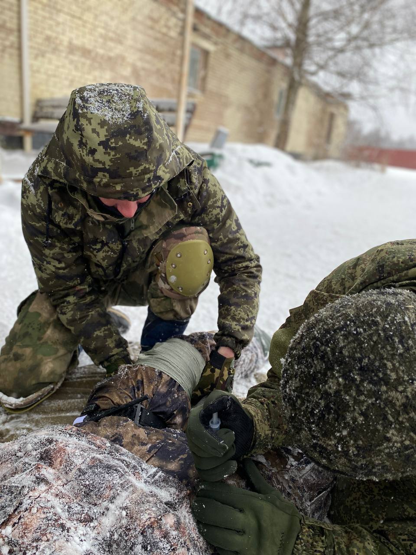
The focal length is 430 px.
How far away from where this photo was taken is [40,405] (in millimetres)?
1824

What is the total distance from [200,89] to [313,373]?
11402mm

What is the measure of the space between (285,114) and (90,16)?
746 cm

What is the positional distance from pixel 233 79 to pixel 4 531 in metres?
12.8

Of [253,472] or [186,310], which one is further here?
[186,310]

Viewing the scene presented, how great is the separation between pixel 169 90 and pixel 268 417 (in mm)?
9390

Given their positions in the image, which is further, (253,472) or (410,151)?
(410,151)

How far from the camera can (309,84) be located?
14.2m

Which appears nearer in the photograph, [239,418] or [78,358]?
[239,418]

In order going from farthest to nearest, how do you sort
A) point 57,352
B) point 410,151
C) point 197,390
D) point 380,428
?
point 410,151 → point 57,352 → point 197,390 → point 380,428

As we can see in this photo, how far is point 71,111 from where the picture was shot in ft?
4.63

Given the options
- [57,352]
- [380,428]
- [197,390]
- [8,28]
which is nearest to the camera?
[380,428]

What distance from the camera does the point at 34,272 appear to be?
10.6 feet

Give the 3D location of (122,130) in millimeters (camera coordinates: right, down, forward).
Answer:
(-273, -472, 1368)

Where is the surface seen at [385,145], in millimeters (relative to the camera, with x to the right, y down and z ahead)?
(17049, -12647, 40875)

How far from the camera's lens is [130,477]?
102cm

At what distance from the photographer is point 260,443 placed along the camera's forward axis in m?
1.21

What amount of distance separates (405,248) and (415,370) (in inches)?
18.5

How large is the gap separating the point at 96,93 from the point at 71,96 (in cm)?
10

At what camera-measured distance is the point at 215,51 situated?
10930 mm

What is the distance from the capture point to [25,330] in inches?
75.4

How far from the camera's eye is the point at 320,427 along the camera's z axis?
84cm

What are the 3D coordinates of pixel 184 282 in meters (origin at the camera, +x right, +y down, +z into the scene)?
(-0.10, 0.02, 1.85)
